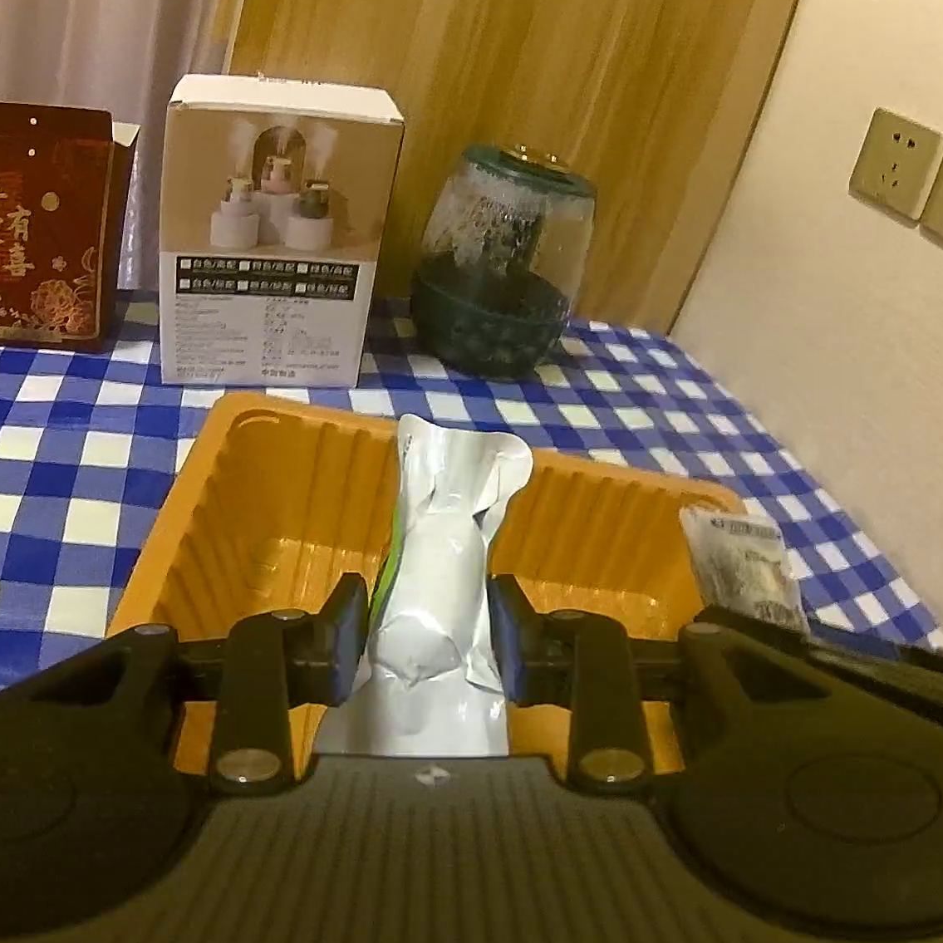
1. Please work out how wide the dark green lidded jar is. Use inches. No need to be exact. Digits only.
5
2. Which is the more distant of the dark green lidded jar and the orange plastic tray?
dark green lidded jar
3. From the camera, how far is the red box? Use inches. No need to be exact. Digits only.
12
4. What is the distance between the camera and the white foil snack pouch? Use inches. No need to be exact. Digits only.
6
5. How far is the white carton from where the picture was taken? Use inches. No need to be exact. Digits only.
13
